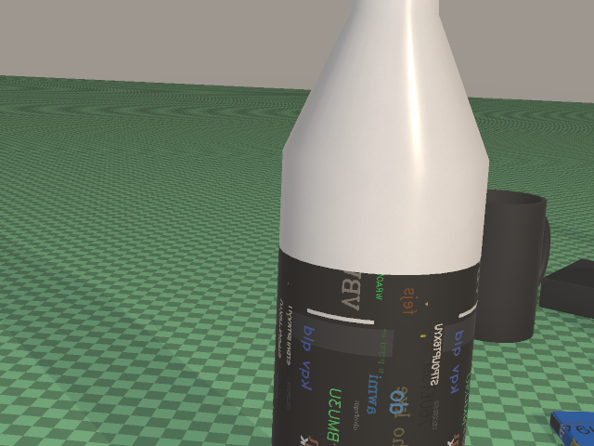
Question: Camera-to-mug located at x=511, y=266 range? Measure in inches.
Answer: Somewhere near 25.9 inches.

Question: Camera-to-spot at pixel x=485, y=344 range? Measure in inches.
Answer: Somewhere near 26.2 inches.

Question: Camera-to-spot at pixel x=13, y=81 range? Measure in inches.
Answer: Somewhere near 174.5 inches.

Question: Camera-to-spot at pixel x=321, y=422 range? Measure in inches.
Answer: Somewhere near 11.7 inches.

